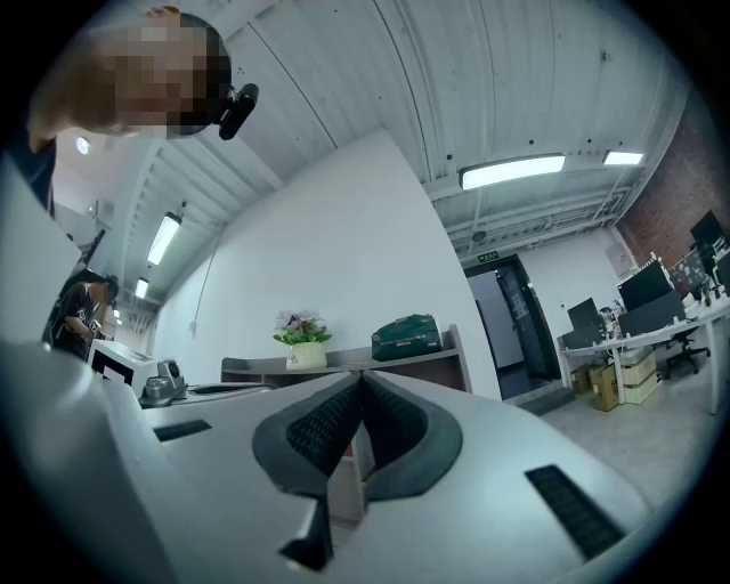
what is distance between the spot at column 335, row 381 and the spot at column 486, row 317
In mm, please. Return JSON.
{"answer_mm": 3861}
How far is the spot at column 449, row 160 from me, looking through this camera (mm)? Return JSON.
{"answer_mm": 1374}
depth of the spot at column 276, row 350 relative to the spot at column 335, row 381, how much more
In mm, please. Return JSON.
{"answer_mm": 549}
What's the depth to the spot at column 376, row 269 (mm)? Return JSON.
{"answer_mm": 612}
